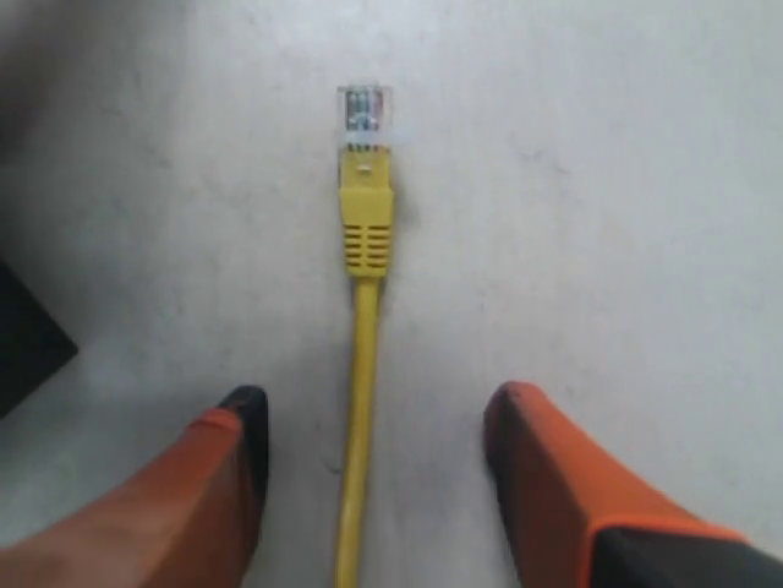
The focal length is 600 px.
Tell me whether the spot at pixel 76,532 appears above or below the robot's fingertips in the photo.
below
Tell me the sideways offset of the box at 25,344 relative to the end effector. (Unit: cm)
7.1 cm to the left
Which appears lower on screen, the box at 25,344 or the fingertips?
the fingertips
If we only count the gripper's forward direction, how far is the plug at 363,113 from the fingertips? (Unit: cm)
approx. 2.6 cm
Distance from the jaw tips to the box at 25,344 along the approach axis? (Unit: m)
approx. 0.007 m
